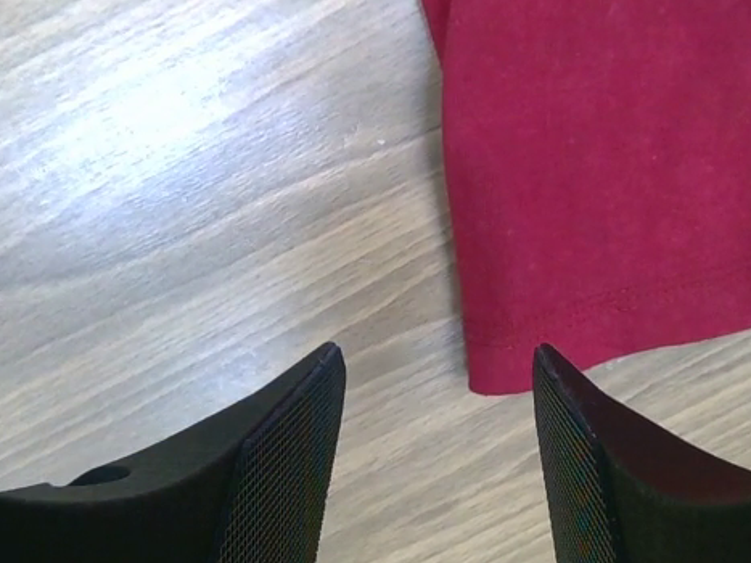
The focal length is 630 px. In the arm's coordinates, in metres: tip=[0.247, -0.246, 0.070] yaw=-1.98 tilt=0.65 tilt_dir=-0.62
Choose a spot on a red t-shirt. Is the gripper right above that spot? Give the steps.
Red t-shirt: at (708, 87)
Spot straight below the gripper: (414, 296)
Gap right in the picture ~ 0.092 m
Gap up in the picture ~ 0.065 m
Picture right, in the arm's axes = (cos(yaw), sin(yaw)) = (cos(-1.98), sin(-1.98)) = (-0.398, -0.917)
Picture up, in the arm's axes = (-sin(yaw), cos(yaw)) = (0.917, -0.398)
Move = gap right * picture right + gap up * picture up = 0.092 * (-0.398, -0.917) + 0.065 * (0.917, -0.398) = (0.023, -0.110) m
Target = tip + move = (0.247, -0.246) + (0.023, -0.110) = (0.270, -0.356) m
Length of the move = sqrt(0.023**2 + (-0.110)**2) = 0.112 m
Lined up (within 0.02 m)? 0.112 >= 0.02, so no
